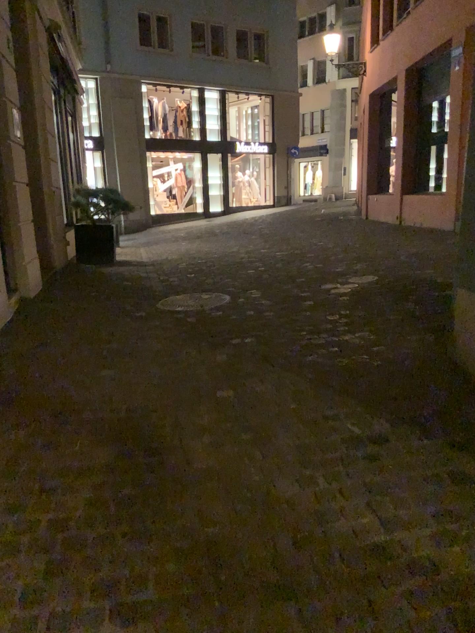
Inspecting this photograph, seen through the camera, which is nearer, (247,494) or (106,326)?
(247,494)

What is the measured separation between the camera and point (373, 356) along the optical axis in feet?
10.6

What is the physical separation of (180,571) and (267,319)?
8.49 feet

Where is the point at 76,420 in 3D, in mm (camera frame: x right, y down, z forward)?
(-791, 549, 2605)

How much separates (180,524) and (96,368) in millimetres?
1555

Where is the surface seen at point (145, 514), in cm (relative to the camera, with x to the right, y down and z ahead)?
(-34, 76, 196)

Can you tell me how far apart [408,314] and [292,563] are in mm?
2593

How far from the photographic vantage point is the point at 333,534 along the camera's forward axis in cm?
185

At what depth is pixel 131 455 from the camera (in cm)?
232

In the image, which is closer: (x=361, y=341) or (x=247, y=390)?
(x=247, y=390)

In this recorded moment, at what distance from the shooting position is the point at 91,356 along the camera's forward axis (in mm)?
3467

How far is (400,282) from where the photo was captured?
15.9 feet

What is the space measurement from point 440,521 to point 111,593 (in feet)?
3.79

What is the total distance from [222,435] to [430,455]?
928mm

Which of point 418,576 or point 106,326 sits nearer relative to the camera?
point 418,576

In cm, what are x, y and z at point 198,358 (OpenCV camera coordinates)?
(-25, 32, 341)

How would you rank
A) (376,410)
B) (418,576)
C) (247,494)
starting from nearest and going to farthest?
(418,576), (247,494), (376,410)

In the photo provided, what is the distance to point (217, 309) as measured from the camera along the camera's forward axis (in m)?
4.52

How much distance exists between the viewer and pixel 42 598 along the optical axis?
1.58m

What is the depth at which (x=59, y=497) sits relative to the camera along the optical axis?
2.03 metres

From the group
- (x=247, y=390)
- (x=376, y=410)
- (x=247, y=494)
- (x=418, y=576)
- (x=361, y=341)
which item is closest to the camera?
(x=418, y=576)

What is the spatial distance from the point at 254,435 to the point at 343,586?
3.00 ft

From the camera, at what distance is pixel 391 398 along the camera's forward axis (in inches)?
108
